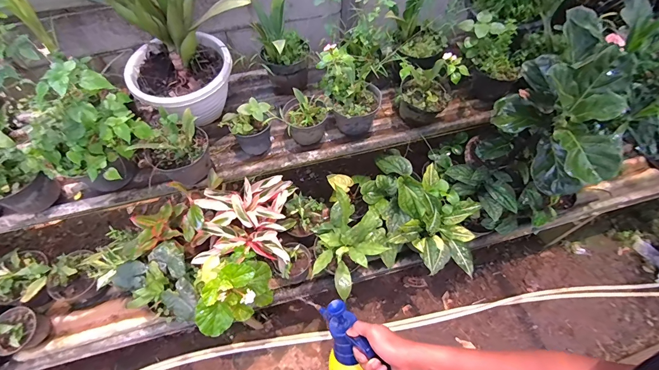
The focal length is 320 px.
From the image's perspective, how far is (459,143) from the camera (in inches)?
49.35

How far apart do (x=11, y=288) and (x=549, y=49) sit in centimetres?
200.4

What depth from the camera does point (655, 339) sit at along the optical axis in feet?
4.731

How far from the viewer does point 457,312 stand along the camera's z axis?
1.511 meters

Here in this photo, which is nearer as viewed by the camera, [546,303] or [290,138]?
[290,138]

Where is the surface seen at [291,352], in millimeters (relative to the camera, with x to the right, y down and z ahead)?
(-170, 755, 1443)

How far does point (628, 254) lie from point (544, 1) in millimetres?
1351

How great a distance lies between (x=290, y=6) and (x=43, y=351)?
173.8 centimetres

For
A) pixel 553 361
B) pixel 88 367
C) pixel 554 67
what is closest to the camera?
pixel 553 361

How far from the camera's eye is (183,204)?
1.059 m

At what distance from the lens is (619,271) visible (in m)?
1.606

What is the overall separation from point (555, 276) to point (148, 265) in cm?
179.9

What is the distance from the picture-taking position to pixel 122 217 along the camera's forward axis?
5.982 ft

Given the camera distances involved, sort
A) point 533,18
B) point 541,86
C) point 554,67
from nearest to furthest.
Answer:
point 554,67 → point 541,86 → point 533,18

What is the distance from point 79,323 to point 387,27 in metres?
1.505

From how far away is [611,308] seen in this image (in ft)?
5.006

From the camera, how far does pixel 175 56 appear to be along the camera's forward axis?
1.043 meters

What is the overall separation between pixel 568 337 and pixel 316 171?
4.800ft

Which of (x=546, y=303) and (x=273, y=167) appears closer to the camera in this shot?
(x=273, y=167)

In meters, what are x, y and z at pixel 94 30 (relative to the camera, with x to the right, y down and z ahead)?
(-1.045, -0.687, 1.427)

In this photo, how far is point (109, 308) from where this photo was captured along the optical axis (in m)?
1.135

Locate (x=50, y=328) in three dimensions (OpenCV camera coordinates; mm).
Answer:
(-955, 493, 1100)

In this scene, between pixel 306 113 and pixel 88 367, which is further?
pixel 88 367
